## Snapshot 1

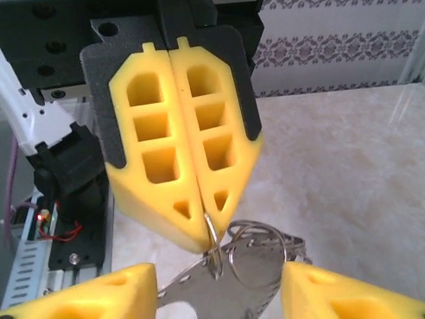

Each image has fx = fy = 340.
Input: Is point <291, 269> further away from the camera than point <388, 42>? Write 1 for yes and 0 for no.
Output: 0
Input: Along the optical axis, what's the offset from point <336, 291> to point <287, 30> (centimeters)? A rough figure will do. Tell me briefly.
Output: Looks like 65 cm.
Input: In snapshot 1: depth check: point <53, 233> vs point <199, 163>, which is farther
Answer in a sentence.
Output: That's point <53, 233>.
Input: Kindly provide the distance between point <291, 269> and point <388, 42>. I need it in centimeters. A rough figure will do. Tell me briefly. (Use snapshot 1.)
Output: Around 86 cm.
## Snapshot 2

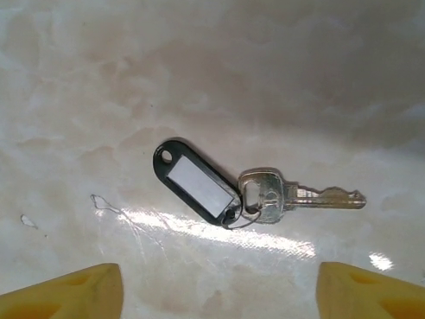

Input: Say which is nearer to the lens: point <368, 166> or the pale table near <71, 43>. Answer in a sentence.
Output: Point <368, 166> is the nearer one.
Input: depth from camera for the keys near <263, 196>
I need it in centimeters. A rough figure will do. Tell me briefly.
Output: About 15 cm from the camera.
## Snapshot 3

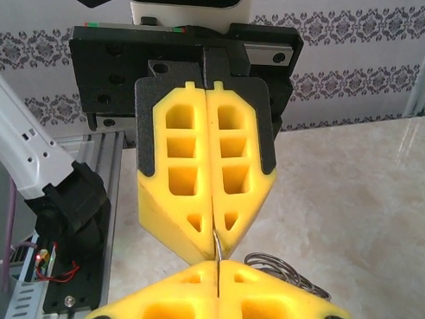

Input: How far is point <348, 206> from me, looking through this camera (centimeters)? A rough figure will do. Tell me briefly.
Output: Roughly 58 cm from the viewpoint.
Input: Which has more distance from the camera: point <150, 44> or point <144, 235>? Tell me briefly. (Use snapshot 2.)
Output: Point <144, 235>, I'd say.
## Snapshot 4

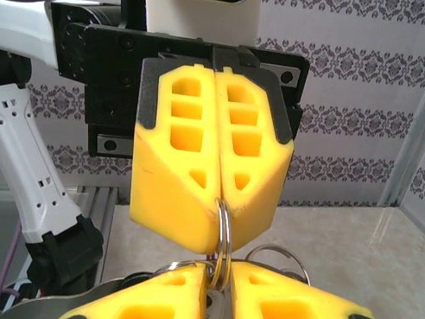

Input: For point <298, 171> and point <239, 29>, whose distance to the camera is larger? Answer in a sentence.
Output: Point <298, 171> is deeper.
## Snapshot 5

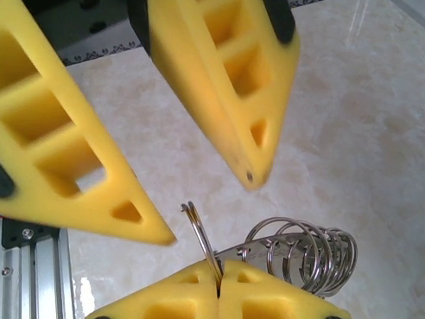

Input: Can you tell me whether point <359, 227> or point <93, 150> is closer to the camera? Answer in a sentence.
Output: Point <93, 150> is closest.
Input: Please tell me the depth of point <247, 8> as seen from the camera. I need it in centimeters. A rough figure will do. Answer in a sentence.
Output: That's 8 cm.
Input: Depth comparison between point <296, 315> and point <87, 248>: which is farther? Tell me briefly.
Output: Farther: point <87, 248>
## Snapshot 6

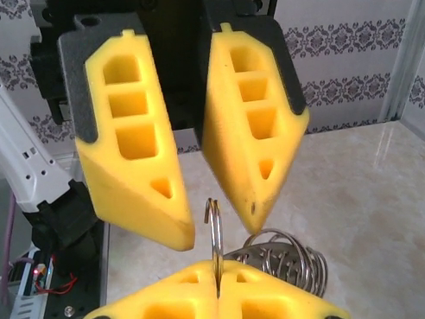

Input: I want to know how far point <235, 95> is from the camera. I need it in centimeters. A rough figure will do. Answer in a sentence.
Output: It's about 11 cm away.
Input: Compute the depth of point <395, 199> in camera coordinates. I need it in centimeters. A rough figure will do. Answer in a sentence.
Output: The depth is 63 cm.
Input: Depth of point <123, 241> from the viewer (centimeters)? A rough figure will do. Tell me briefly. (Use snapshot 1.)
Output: About 49 cm from the camera.
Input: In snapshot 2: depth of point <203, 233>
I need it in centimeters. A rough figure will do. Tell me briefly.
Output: 16 cm, roughly.
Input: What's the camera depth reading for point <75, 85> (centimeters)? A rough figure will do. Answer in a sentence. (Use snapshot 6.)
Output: I'd say 10 cm.
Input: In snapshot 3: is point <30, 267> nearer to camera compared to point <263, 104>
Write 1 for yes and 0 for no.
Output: 0
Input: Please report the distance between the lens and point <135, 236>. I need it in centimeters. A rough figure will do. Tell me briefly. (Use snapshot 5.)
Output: Maybe 8 cm.
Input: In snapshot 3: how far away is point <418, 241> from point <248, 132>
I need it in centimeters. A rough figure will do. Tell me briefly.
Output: 51 cm
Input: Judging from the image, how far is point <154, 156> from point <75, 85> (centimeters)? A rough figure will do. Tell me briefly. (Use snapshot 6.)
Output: Best guess: 3 cm.
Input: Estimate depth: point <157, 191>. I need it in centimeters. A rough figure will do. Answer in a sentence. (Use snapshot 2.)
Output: That's 17 cm.
